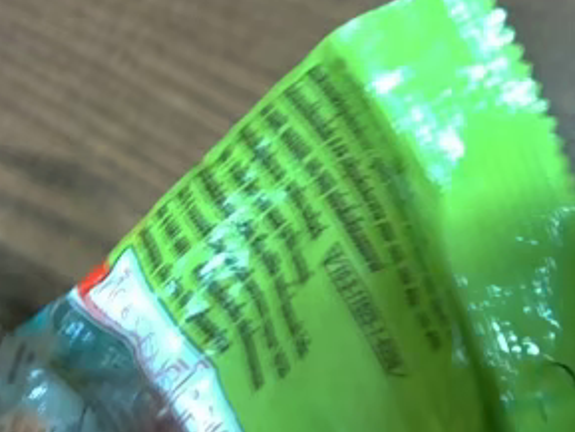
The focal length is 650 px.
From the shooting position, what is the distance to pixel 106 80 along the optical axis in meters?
0.153

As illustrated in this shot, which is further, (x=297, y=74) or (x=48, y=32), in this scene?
(x=48, y=32)

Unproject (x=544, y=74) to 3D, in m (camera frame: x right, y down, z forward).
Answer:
(0.045, -0.025, 0.111)

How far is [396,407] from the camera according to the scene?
0.085 metres

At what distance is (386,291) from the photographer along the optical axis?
0.298 feet

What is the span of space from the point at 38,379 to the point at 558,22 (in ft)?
0.364

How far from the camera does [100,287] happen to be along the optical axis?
11.2 cm

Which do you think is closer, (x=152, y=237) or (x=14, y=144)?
(x=152, y=237)

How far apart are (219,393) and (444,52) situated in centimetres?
6.2

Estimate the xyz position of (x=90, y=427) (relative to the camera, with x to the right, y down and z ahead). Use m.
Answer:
(-0.034, 0.036, 0.110)

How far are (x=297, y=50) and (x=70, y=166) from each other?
0.060 metres

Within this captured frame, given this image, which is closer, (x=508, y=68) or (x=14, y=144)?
(x=508, y=68)

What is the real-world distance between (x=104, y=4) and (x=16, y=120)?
36 millimetres

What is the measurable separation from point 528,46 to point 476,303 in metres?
0.049

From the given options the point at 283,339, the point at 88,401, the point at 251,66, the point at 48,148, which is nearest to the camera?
the point at 283,339

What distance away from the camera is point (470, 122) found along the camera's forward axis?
0.324 feet

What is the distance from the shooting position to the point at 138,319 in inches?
4.16

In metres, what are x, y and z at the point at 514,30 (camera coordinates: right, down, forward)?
(0.041, -0.033, 0.115)

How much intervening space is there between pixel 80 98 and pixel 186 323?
0.078 meters

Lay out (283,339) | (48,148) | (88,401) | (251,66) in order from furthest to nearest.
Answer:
(48,148) > (251,66) > (88,401) > (283,339)

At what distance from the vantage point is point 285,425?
0.089 metres

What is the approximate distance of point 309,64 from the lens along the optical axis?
10.7cm

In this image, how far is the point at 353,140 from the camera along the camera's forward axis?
0.326 ft
